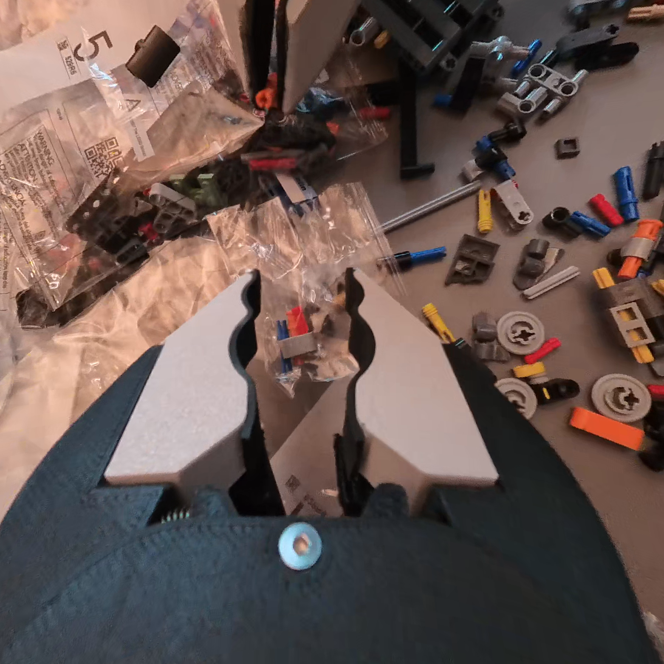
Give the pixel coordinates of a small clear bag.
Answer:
(303,337)

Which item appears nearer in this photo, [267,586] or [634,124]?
[267,586]

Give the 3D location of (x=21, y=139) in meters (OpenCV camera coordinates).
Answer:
(-0.153, -0.095, 0.147)

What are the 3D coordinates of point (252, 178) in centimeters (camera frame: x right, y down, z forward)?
(-4.2, -7.9, 16.5)

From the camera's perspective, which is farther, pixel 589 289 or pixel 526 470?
pixel 589 289

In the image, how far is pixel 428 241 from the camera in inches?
6.67

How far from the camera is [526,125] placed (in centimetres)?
16.7

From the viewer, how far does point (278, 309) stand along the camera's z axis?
0.157 meters

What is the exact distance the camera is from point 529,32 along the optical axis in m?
0.169

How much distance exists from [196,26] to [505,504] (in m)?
0.213

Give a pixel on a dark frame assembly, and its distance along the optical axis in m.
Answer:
(438, 2), 0.159 m

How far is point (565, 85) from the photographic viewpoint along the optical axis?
0.158m

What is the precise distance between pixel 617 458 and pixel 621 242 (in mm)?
91

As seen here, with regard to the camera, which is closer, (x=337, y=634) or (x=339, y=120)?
(x=337, y=634)

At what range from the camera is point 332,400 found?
0.165 m

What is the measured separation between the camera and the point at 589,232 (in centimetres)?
16.0

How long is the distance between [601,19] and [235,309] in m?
0.220

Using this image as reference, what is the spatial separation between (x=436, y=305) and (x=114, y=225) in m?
0.162

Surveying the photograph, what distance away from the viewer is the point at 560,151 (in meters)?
0.161
